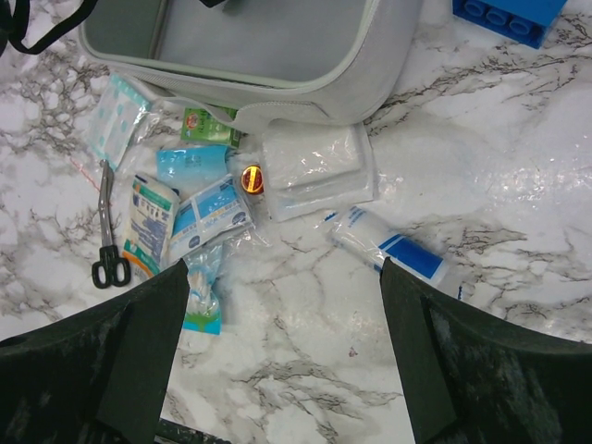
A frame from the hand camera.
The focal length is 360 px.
From where the picture was taken, point (505, 192) is about 25 cm away.
The camera is separated from point (505, 332) by 8 cm.
Between point (102, 239) and point (357, 18), the lens is nearest to point (357, 18).
The depth at point (561, 125) is 23 cm.
Point (323, 391) is at a depth of 31 cm.
From the viewpoint of this photo, point (367, 431) is 29 cm away.
The real-world distance between point (561, 125) and point (505, 332) is approximately 22 cm.
